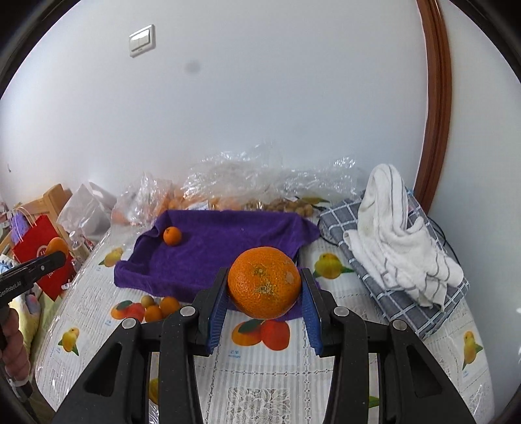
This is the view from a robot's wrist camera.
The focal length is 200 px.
- Is the large orange located at (264, 283) narrow enough to be grasped by fingers that can open only to 80 mm? Yes or no?
- yes
- In terms of the image's left and right, which way does the white towel located at (402, 258) go to reach the purple towel located at (216, 237)?
- left
- quick one: does the large orange located at (264, 283) move right or left to get to the white towel located at (402, 258)?
- right
- Given the large orange located at (264, 283), is the grey checked cloth located at (339, 218) down or up from it in the picture?
- up
- In camera depth, does carrying the white towel located at (402, 258) to the purple towel located at (216, 237) take it farther from the lens or closer to the lens?
- farther
